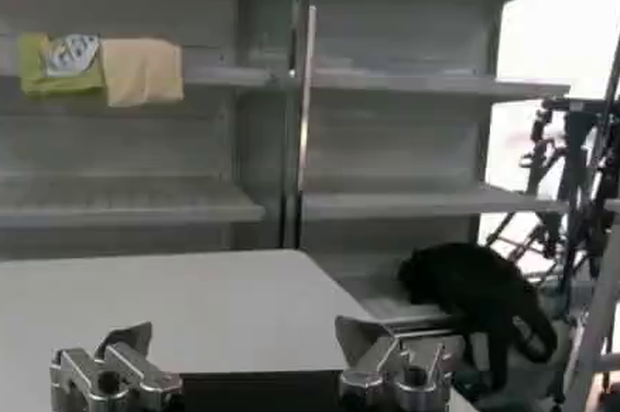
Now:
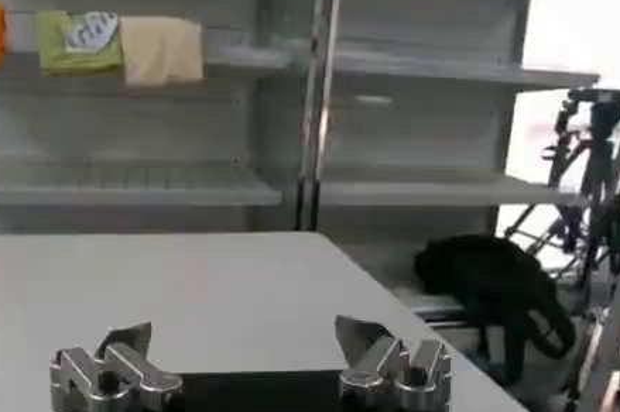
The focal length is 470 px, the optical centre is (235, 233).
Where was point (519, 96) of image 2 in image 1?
[494, 107]
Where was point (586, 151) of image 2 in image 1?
[562, 159]
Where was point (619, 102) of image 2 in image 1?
[590, 111]
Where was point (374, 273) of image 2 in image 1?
[355, 286]
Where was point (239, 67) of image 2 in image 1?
[219, 85]
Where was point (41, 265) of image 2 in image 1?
[24, 291]
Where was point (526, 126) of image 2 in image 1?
[503, 136]
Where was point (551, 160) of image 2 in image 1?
[528, 168]
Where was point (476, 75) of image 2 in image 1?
[451, 88]
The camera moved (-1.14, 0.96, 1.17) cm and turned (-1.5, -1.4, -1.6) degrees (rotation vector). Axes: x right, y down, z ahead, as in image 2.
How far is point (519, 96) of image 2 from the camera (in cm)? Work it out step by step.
In image 1: (494, 107)
Lens distortion: small
With the camera's turn undone = (494, 107) rotated by (1.5, 1.4, 1.6) degrees = (515, 99)
Disparity in x = 515 - 519 = -4 px, too small to triangulate
Depth by eye ≈ 174.3 cm
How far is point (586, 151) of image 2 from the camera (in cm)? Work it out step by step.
In image 1: (562, 159)
Lens distortion: small
With the camera's turn undone = (562, 159) rotated by (1.5, 1.4, 1.6) degrees = (583, 154)
Disparity in x = 583 - 586 = -3 px, too small to triangulate
Depth by eye ≈ 172.1 cm
